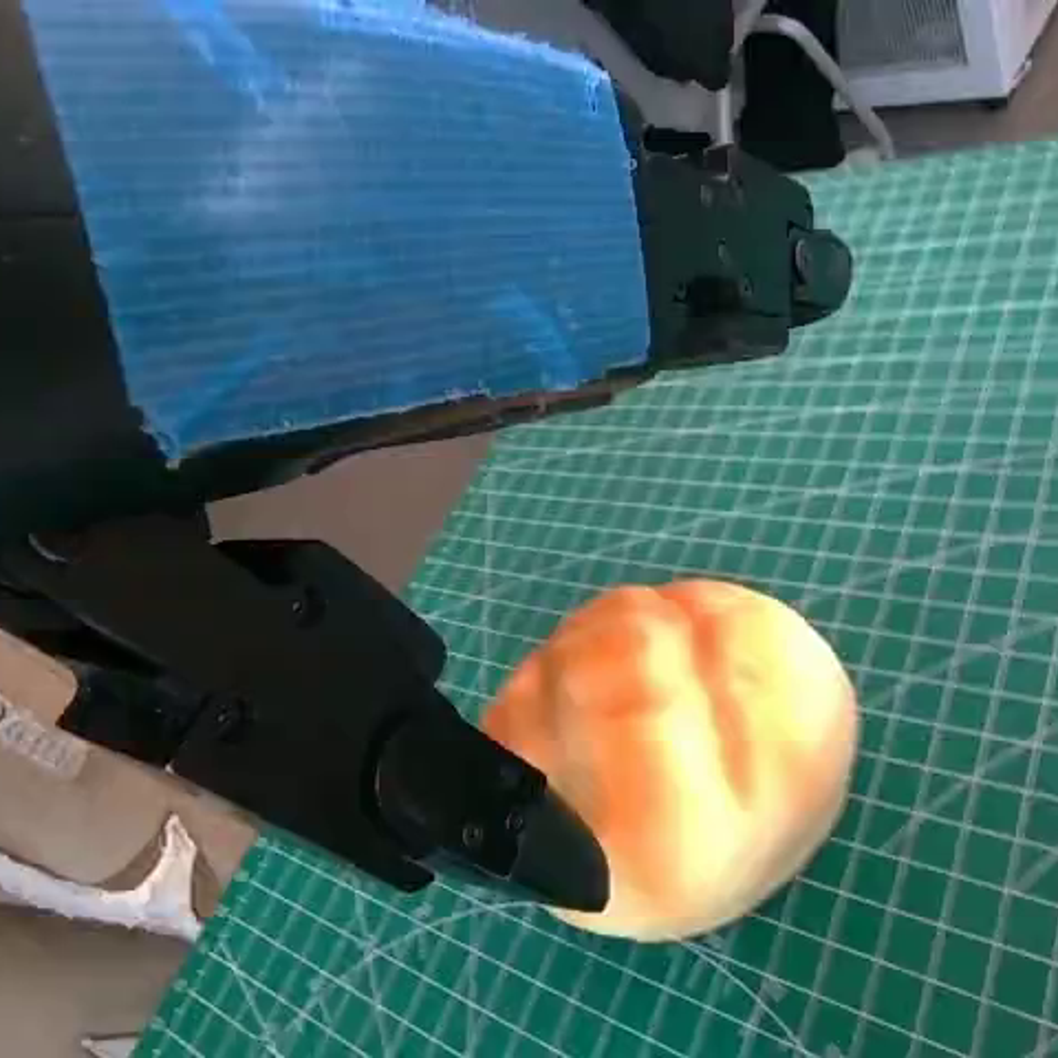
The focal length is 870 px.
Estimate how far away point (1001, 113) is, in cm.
137.5
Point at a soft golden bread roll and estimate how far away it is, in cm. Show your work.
Position in the image: (688, 715)
Edge pixels: (618, 589), (750, 909)
Apparent size = √((750 - 618)² + (909 - 589)²) = 346 px
True size ≈ 6.8 cm
Distance = focal length × true size / apparent size = 870 × 6.8 / 346 = 17.1 cm
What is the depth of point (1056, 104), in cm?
133.0
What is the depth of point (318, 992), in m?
0.209
